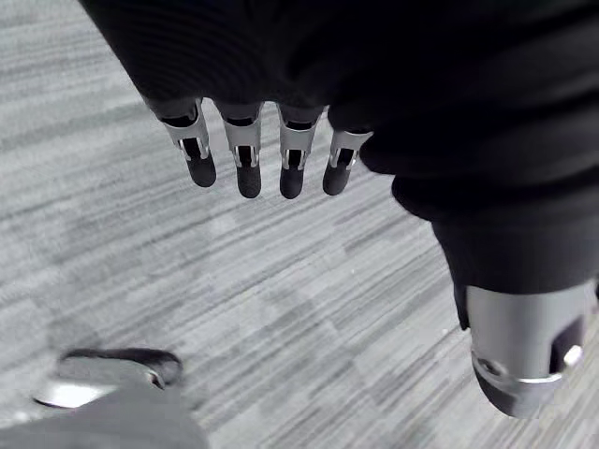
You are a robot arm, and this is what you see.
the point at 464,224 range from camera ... 8.5 cm
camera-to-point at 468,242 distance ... 9.1 cm
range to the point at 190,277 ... 54.5 cm
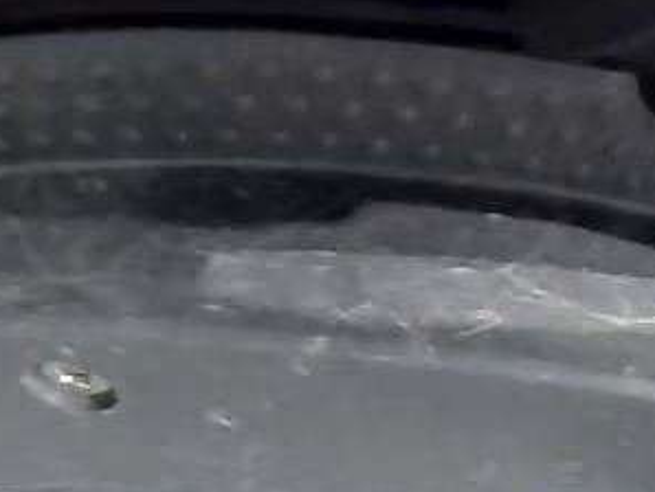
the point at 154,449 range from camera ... 9.8 cm
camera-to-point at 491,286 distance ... 8.0 cm
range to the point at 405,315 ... 7.9 cm
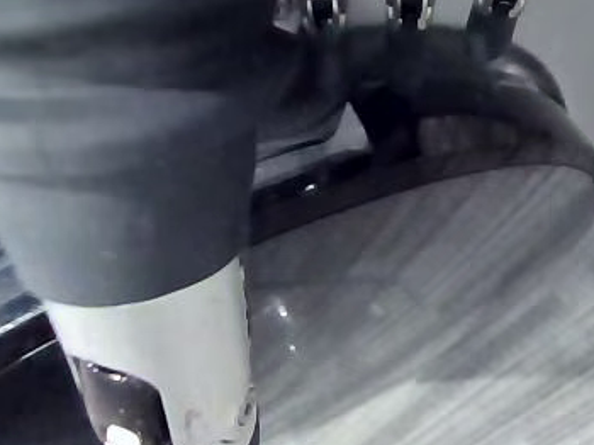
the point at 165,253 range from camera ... 5.7 cm
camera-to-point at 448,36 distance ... 17.2 cm
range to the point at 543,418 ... 63.0 cm
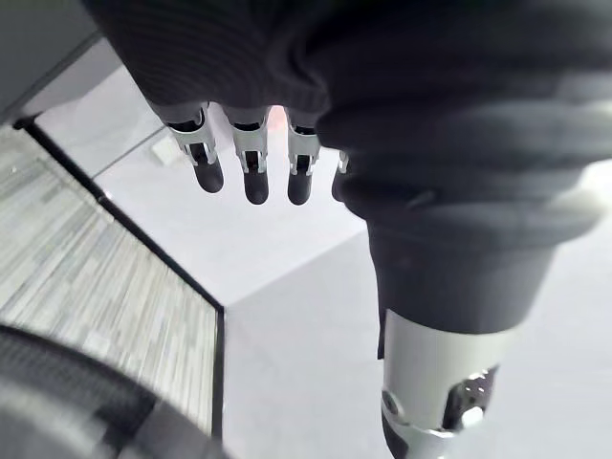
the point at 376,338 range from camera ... 106.0 cm
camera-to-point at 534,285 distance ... 7.4 cm
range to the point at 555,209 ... 6.3 cm
